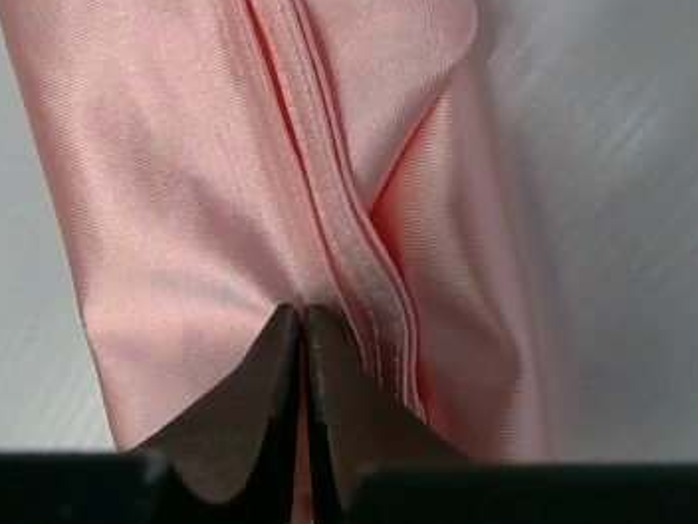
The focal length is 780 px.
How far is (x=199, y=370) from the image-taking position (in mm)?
156

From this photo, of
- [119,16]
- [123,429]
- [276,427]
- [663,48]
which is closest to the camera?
[276,427]

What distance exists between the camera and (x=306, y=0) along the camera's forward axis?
128mm

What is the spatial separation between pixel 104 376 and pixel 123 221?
36 millimetres

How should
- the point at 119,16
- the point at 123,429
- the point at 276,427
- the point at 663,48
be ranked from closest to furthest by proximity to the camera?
1. the point at 276,427
2. the point at 663,48
3. the point at 119,16
4. the point at 123,429

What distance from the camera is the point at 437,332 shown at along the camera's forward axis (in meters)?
0.135

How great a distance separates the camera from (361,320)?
13.7 centimetres

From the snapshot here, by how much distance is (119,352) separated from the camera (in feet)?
0.534

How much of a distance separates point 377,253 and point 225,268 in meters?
0.032

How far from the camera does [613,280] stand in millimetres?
131

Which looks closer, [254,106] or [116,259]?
[254,106]

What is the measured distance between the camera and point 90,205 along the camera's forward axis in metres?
0.156

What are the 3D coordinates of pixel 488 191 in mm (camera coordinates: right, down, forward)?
(23, -12, 131)

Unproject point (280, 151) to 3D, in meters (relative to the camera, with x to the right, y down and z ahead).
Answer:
(-0.012, -0.019, 0.136)

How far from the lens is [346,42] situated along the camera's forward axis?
129 mm

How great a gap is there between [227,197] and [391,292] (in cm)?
3.6

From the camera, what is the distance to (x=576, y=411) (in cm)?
13.8

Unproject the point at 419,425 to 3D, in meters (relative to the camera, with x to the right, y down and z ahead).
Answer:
(0.008, 0.019, 0.091)

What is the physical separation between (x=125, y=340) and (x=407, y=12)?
0.287ft

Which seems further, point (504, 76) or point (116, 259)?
point (116, 259)

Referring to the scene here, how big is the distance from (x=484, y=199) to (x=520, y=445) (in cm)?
4.3

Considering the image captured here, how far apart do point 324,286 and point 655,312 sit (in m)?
0.055
